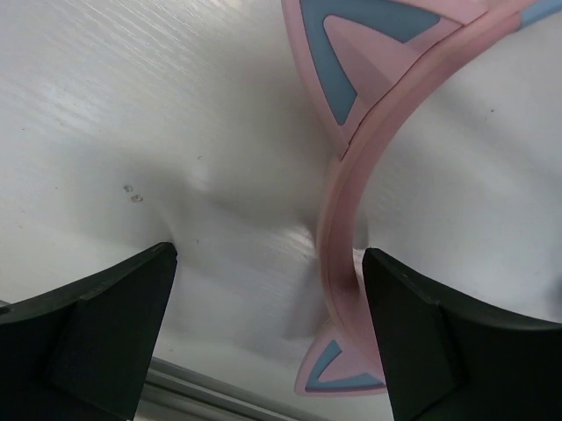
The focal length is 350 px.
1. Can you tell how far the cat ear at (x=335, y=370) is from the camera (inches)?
Measured from the camera, the cat ear at (x=335, y=370) is 6.4 inches away.
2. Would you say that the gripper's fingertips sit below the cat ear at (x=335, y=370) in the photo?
No.
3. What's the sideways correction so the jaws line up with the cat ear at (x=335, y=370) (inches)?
With respect to the gripper tips, the lateral displacement of the cat ear at (x=335, y=370) is 1.3 inches to the right.
